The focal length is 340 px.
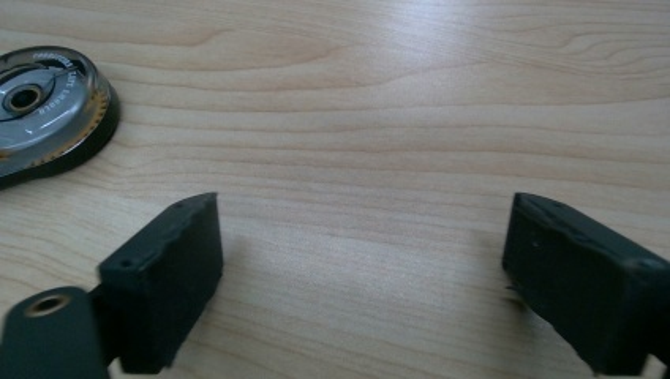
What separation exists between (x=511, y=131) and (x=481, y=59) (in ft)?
0.12

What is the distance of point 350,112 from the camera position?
12.7 cm

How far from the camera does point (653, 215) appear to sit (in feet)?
0.35

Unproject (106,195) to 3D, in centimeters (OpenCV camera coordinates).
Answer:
(-7.4, 0.2, 11.1)

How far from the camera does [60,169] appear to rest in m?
0.11

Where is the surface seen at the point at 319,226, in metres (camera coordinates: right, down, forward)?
(-0.004, 0.011, 0.106)

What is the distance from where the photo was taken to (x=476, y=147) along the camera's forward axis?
0.12 metres

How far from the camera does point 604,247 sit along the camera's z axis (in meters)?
0.06

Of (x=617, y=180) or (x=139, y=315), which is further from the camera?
(x=617, y=180)

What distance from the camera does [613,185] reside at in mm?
112

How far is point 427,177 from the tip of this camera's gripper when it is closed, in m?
0.03

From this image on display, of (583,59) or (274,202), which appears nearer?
(274,202)

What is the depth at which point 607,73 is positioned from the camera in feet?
0.45

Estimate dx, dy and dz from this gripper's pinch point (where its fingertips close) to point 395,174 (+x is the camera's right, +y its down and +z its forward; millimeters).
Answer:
(12, -13, 2)

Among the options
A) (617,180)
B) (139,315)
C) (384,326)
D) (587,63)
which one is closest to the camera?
(139,315)

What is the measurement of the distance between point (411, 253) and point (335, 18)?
111 mm

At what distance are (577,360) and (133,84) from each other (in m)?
0.17

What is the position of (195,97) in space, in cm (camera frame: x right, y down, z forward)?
(-5.3, -3.6, 13.1)

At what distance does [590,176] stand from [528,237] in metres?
0.06

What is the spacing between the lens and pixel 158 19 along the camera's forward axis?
0.501ft

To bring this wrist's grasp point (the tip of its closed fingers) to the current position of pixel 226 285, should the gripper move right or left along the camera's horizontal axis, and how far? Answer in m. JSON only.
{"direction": "left", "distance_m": 0.039}

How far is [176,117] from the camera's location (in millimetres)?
126

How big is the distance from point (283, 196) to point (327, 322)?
0.04 meters

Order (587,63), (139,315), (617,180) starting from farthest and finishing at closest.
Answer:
(587,63) > (617,180) > (139,315)

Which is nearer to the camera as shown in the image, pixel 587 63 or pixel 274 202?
pixel 274 202

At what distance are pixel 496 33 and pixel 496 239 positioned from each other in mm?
96

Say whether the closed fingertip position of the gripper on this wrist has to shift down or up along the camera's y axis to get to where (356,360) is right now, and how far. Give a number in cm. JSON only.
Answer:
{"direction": "down", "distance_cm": 3.6}
